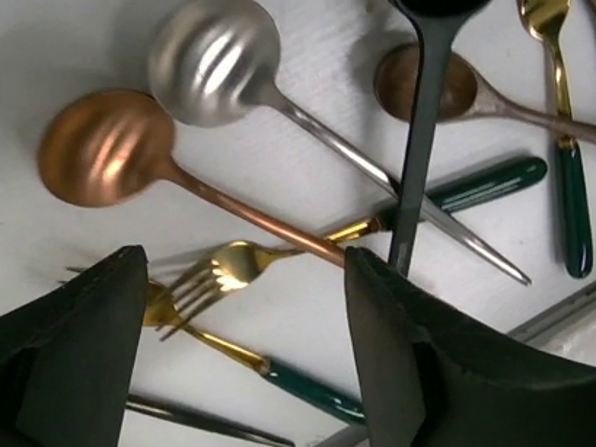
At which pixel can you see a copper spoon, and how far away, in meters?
(104, 147), 0.188 meters

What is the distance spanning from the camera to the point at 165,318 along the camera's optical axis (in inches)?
9.91

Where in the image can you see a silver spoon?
[216, 60]

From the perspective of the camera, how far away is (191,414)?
0.29 m

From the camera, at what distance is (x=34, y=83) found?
190 mm

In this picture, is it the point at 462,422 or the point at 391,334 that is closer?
the point at 462,422

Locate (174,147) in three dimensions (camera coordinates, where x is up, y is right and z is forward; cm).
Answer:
(2.9, -4.8, 21.6)

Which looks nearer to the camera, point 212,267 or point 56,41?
point 56,41

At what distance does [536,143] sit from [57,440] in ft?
0.81

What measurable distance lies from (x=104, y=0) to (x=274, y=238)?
0.390ft

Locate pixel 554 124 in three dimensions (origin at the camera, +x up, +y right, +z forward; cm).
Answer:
(4.4, 11.3, 25.7)

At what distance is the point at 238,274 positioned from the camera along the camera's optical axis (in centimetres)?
25.1

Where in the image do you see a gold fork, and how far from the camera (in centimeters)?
[230, 265], 24.8 centimeters

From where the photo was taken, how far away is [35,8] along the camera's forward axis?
17.9cm

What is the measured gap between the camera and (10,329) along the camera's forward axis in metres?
0.09

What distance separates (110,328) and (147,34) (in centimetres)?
12.0

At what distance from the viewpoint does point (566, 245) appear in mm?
303

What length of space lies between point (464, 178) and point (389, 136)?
0.05m

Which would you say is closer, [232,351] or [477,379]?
[477,379]

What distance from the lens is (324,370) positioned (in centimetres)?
30.2
